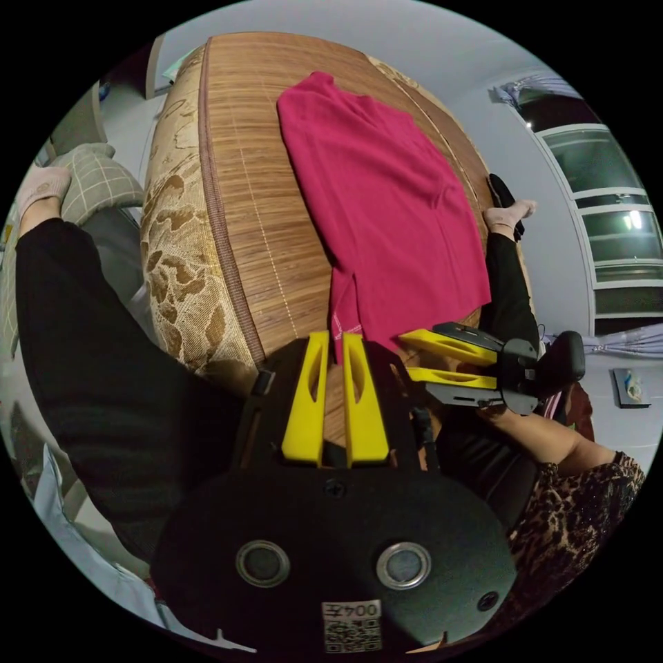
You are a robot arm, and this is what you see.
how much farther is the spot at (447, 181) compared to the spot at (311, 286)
That's about 17.6 cm.

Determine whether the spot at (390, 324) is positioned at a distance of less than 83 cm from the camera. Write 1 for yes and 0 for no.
1

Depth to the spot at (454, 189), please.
I'd say 52.1 cm.

